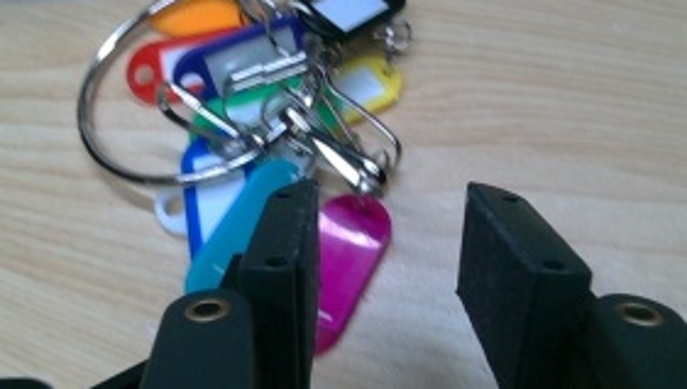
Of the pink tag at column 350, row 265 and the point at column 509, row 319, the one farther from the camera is the pink tag at column 350, row 265.
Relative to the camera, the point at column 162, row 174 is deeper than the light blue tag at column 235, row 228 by 3.3 centimeters.
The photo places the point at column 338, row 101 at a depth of 16.3 centimeters.
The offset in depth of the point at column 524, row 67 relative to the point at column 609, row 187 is 2.5 centimeters.
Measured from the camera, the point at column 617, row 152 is 15.6 centimeters away.
